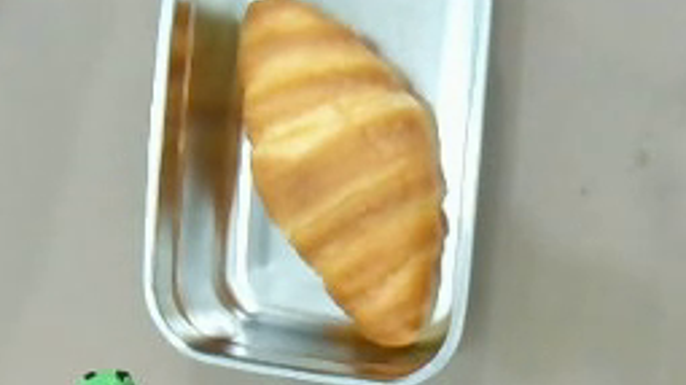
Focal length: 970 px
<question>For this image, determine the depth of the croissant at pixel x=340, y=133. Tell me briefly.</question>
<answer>Depth: 34.9 cm.</answer>
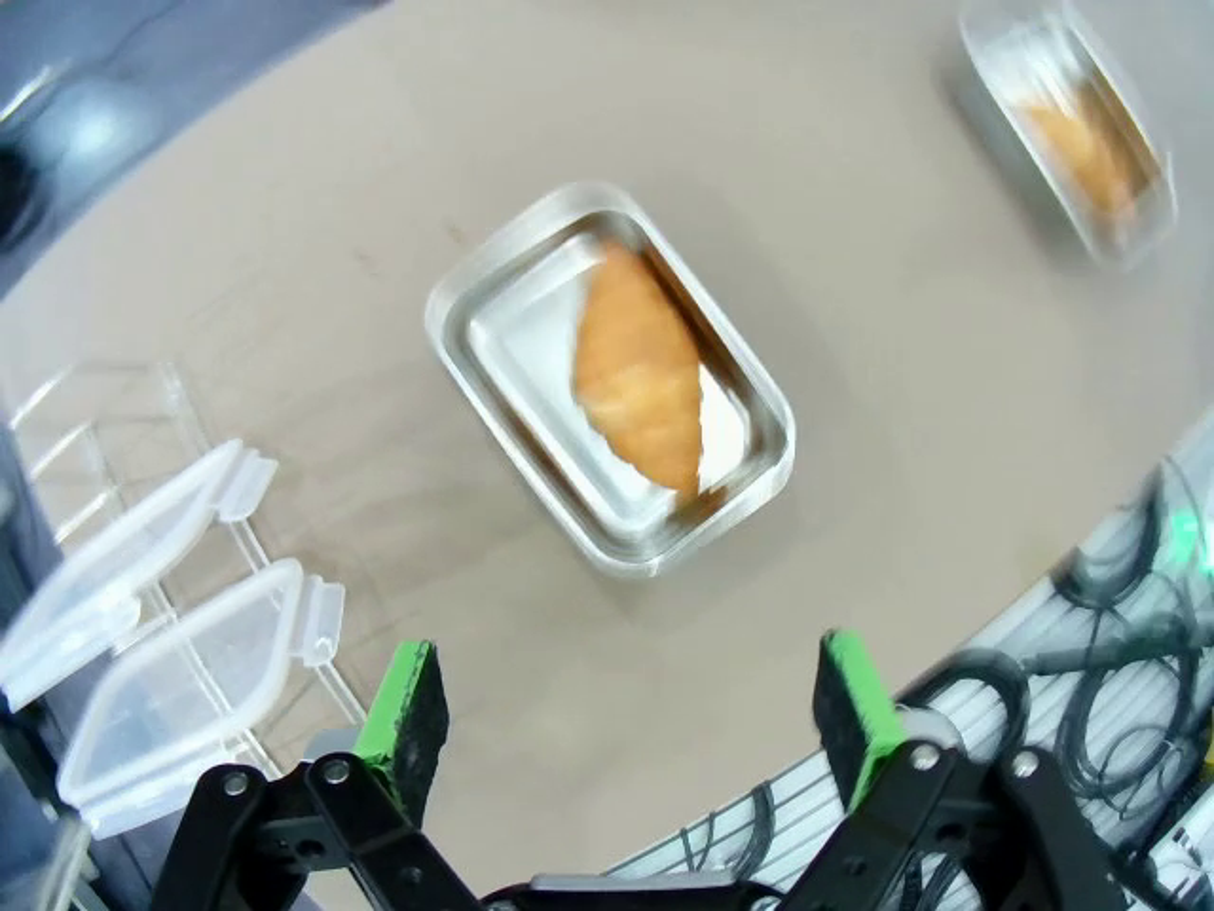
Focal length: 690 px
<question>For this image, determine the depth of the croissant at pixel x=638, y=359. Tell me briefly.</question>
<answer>Depth: 35.4 cm.</answer>
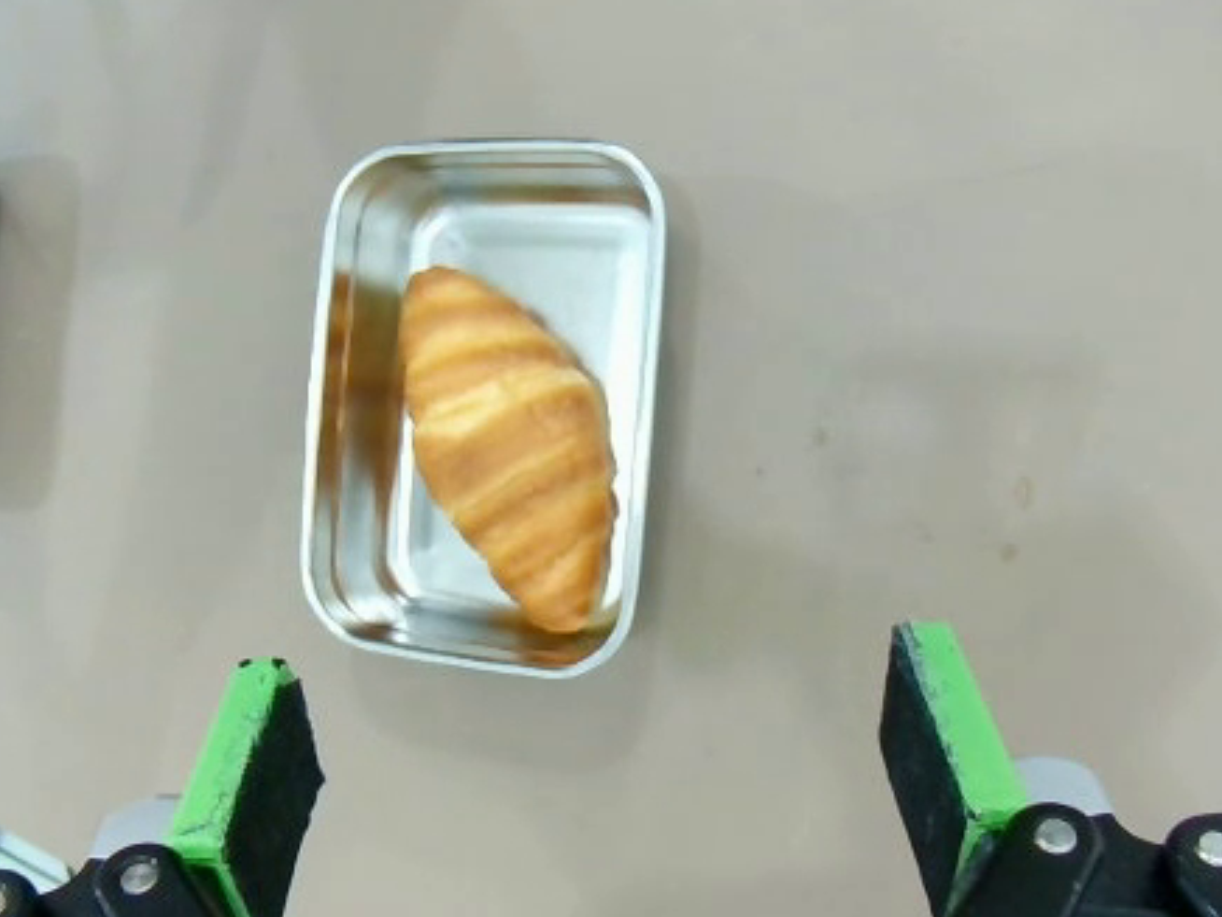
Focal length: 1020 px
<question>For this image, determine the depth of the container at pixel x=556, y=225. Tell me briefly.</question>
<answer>Depth: 39.3 cm.</answer>
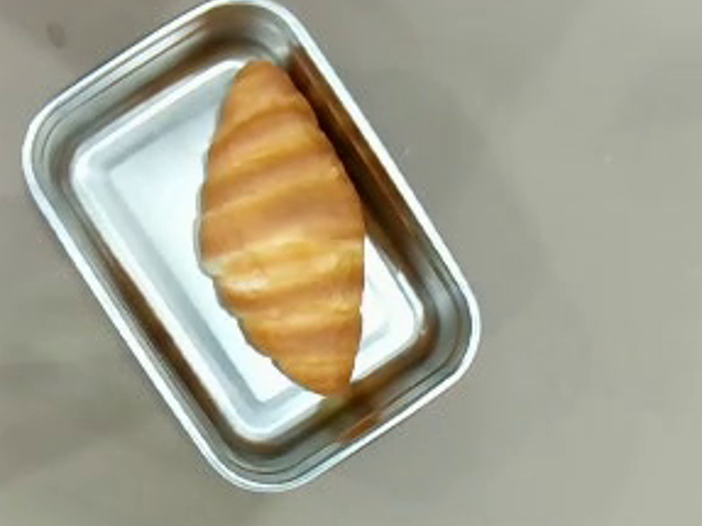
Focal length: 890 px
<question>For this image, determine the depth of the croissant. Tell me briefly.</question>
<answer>Depth: 35.8 cm.</answer>
